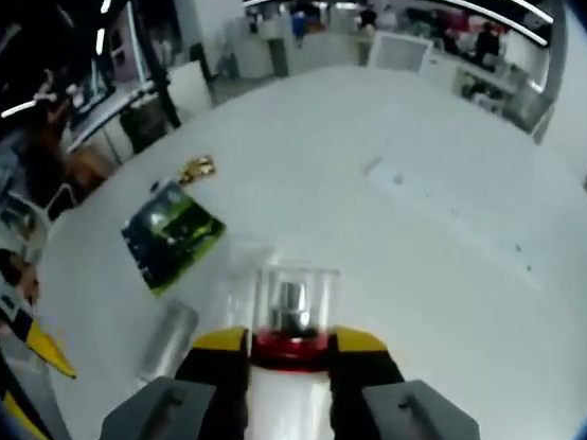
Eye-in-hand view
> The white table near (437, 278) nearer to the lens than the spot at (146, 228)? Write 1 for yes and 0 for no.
1
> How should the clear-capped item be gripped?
Gently, without crushing the cap.
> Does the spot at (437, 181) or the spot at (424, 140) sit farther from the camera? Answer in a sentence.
That would be the spot at (424, 140).
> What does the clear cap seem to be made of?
It looks like transparent plastic.
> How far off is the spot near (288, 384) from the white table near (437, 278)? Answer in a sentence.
It's about 170 millimetres.
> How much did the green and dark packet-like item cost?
I can't tell its price from the photo.
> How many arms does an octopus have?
An octopus has eight arms.
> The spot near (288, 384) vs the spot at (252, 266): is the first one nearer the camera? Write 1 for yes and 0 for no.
1
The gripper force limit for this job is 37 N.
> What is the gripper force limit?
The gripper force limit is 37 N.
